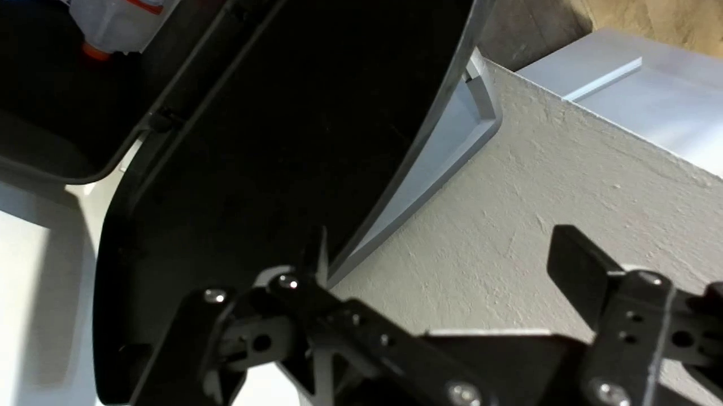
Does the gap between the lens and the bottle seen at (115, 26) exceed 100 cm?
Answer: No
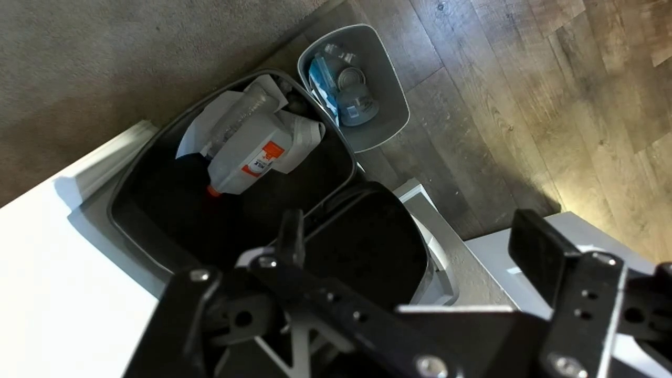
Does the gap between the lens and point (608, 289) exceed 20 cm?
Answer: No
